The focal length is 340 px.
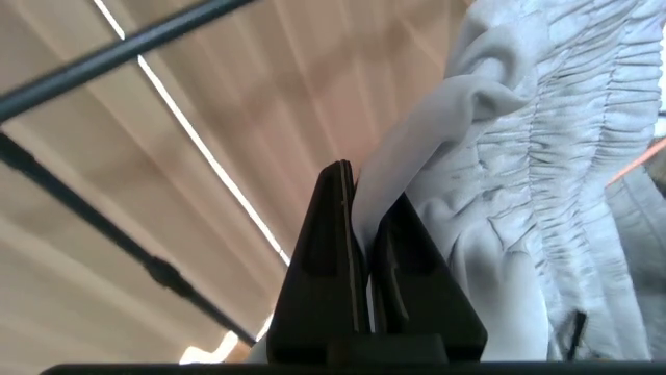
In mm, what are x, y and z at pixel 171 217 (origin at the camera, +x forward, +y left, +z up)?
(711, 336, -64)

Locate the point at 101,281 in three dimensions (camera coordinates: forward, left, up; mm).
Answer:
(750, 514, -213)

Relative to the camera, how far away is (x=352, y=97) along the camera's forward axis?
67.7 cm

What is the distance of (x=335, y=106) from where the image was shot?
2.240ft

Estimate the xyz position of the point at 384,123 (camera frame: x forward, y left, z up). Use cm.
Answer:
(75.4, -12.0, 14.2)

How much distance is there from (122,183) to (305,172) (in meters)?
0.371

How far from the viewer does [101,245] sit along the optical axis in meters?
0.700

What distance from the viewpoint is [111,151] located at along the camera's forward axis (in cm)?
57.1

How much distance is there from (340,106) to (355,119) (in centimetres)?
5.0

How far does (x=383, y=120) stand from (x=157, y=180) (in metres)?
0.478

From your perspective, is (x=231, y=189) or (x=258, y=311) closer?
(x=231, y=189)

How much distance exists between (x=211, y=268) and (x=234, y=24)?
595mm

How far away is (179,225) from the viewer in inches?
28.89

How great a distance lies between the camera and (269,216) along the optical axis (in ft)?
2.776

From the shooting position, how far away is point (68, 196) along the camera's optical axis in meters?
0.368

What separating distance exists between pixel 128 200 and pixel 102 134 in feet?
0.512

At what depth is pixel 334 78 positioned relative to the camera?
63.2 cm

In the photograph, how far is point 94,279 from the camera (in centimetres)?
73.9

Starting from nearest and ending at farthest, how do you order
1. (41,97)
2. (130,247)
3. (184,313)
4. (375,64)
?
(41,97) → (130,247) → (375,64) → (184,313)

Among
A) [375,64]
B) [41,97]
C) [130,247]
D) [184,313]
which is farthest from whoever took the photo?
[184,313]

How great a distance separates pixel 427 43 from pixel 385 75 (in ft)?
0.317

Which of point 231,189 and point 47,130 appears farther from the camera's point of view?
point 231,189
